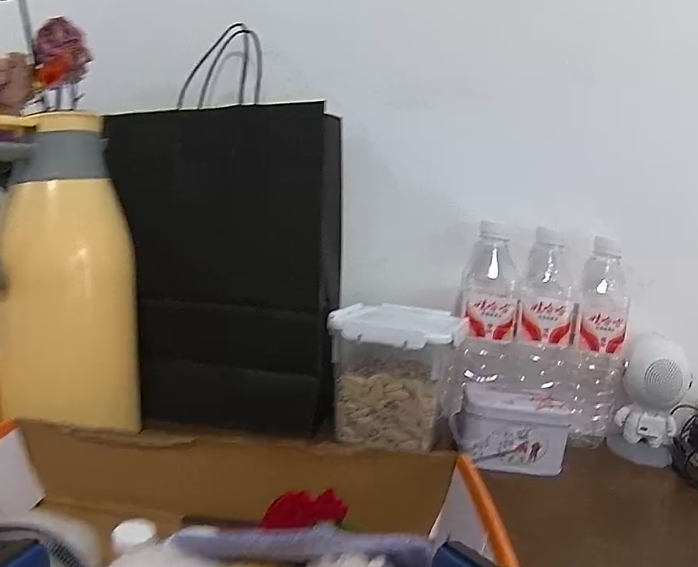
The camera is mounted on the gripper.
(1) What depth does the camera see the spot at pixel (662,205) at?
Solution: The estimated depth of the spot at pixel (662,205) from the camera is 0.609 meters.
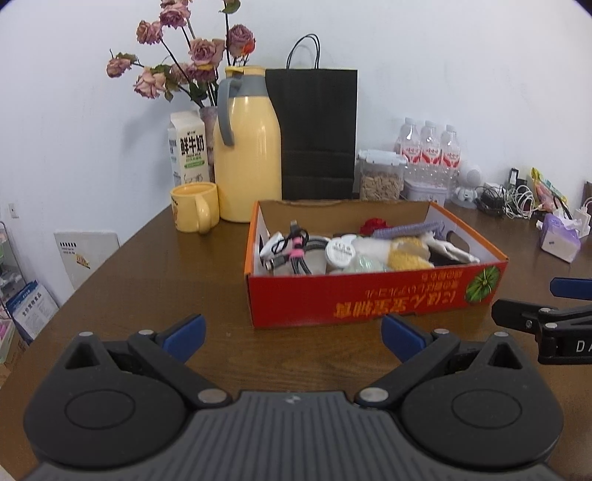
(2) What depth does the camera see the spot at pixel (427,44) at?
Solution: The estimated depth of the spot at pixel (427,44) from the camera is 0.545 meters.
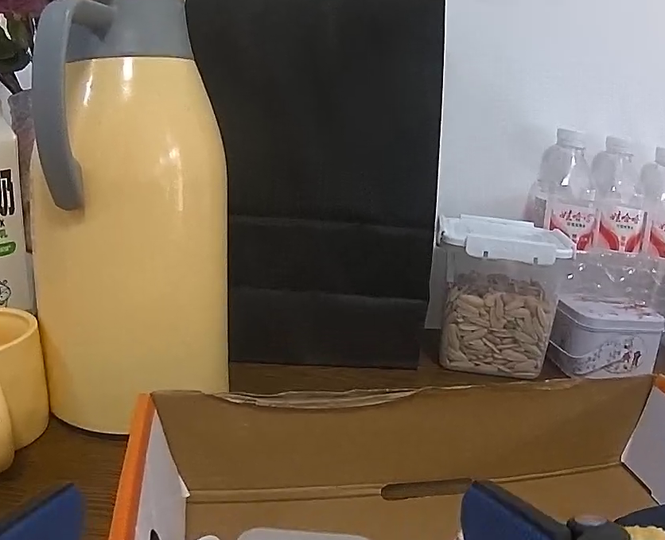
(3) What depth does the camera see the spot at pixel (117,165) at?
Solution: The estimated depth of the spot at pixel (117,165) from the camera is 0.336 meters.
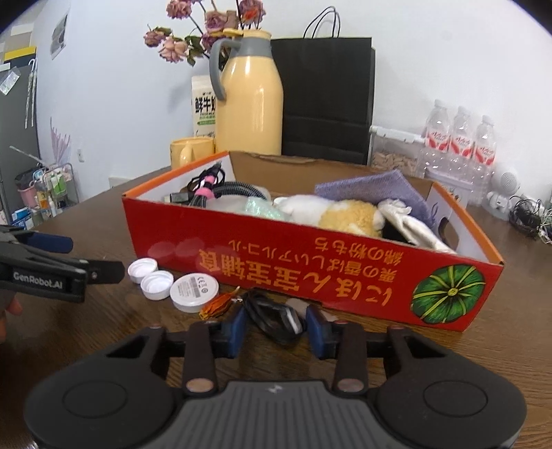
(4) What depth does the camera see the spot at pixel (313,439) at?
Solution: The estimated depth of the spot at pixel (313,439) from the camera is 0.039 meters.
